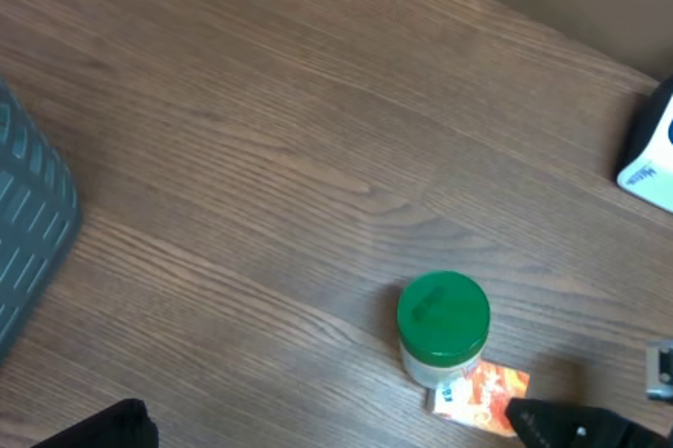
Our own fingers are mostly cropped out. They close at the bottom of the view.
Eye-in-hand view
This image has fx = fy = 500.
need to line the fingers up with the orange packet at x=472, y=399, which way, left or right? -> right
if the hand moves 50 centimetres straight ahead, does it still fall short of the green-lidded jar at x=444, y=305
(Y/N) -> N
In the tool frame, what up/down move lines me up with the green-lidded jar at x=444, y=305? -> down: 11.8 centimetres
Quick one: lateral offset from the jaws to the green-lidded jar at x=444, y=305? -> right: 3.4 centimetres
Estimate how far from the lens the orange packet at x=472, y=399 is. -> around 40.3 centimetres
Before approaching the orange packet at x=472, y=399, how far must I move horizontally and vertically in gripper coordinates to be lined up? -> right: 6.2 centimetres, down: 21.2 centimetres
